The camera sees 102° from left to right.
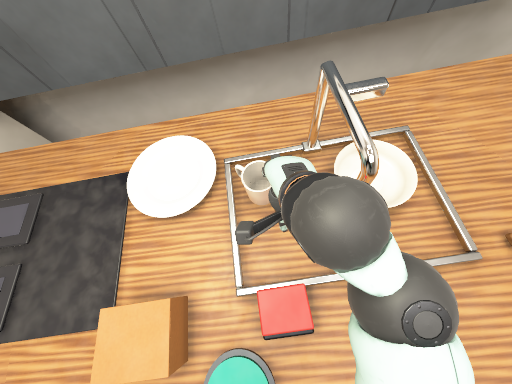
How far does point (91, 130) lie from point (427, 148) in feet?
6.025

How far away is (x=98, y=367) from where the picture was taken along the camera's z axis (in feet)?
1.205

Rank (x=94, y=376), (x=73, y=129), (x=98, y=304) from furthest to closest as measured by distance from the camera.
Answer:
(x=73, y=129), (x=98, y=304), (x=94, y=376)

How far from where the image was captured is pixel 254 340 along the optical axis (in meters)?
0.427

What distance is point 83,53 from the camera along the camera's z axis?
0.709m

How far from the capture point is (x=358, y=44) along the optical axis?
1151mm

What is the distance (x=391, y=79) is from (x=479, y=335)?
67.9 cm

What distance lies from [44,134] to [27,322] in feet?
4.797

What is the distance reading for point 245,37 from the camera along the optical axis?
0.734m

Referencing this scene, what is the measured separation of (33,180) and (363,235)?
933mm

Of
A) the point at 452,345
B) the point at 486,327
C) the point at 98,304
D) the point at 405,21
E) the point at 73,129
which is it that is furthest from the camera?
the point at 73,129

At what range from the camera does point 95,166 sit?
2.144 feet

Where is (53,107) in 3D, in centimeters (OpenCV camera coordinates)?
(-119.8, -50.0, 123.9)

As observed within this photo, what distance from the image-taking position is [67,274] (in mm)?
519

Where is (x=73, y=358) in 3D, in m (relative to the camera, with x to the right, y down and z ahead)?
(-0.393, 0.358, 0.450)

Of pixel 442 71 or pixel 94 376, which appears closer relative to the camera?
pixel 94 376

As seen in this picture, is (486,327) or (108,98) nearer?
(486,327)

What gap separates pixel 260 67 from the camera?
3.913 feet

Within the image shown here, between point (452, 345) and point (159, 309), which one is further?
point (159, 309)

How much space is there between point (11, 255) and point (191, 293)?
0.513m

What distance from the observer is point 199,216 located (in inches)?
21.59

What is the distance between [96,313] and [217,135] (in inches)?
21.27

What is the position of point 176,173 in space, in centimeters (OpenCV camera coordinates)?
(-22.9, -5.3, 60.4)
